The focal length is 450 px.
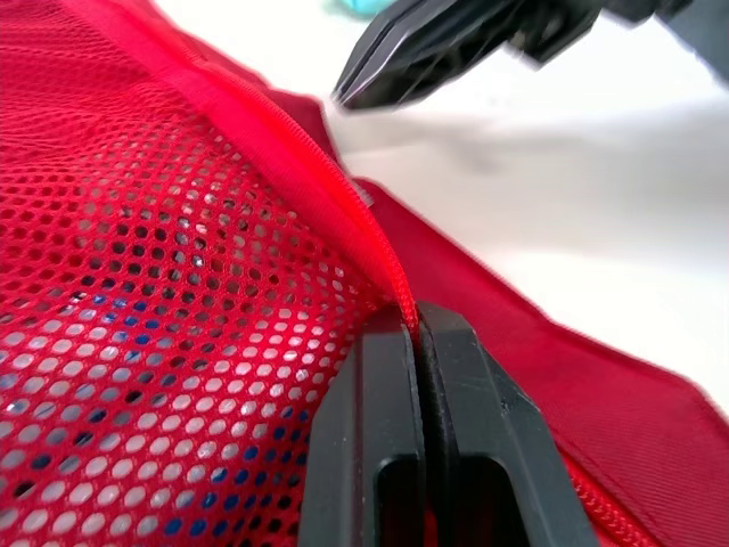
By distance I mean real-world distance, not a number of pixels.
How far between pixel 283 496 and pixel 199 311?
0.133 ft

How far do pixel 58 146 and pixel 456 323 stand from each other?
0.115 m

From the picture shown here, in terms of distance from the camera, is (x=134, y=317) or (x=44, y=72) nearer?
(x=134, y=317)

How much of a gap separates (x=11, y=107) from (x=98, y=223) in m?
0.066

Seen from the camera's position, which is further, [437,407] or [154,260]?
[154,260]

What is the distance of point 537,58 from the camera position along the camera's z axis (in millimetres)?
164

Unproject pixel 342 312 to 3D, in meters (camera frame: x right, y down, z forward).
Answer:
(-0.005, 0.008, 0.100)

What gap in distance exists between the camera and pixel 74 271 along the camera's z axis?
9.4cm

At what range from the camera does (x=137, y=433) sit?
0.255ft

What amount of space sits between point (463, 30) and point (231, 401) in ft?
0.409

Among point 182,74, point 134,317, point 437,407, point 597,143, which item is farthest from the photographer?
point 597,143

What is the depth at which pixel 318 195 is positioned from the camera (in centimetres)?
10.6

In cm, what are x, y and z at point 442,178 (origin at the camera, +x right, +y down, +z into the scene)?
(2.8, -3.7, 16.4)

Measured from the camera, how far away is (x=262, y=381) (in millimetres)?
88

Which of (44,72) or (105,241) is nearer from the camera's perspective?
(105,241)

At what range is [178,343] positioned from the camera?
89mm

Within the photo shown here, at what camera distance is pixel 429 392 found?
0.068 metres

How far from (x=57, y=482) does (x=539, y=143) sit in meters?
0.192

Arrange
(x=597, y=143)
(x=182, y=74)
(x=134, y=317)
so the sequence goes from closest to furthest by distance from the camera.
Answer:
(x=134, y=317) < (x=182, y=74) < (x=597, y=143)

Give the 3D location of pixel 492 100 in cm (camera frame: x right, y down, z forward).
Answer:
(5.9, -8.2, 20.4)

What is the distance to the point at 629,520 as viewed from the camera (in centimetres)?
8.2

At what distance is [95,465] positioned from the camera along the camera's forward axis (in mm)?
73

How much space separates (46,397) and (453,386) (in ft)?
0.231
